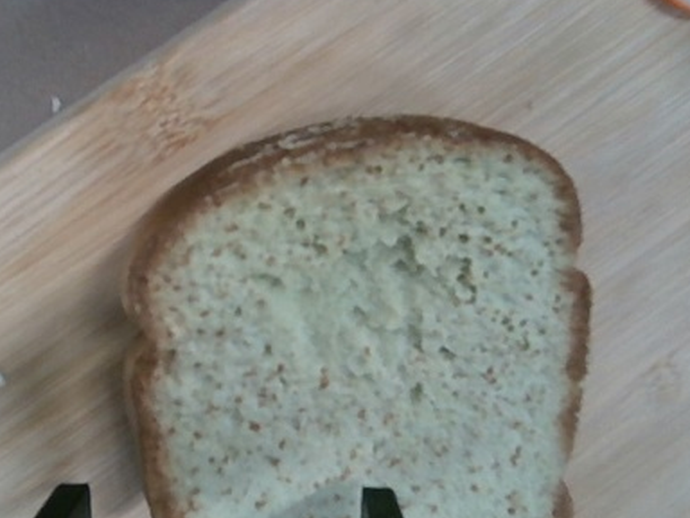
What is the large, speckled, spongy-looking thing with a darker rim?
A slice of bread
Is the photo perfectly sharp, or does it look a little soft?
It looks a little soft, with fine details slightly blurred.
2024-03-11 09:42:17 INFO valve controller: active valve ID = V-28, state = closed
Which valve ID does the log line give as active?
V-28
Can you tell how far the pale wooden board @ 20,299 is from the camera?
13.5 cm
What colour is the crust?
Brown
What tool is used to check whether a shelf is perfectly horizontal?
A spirit level
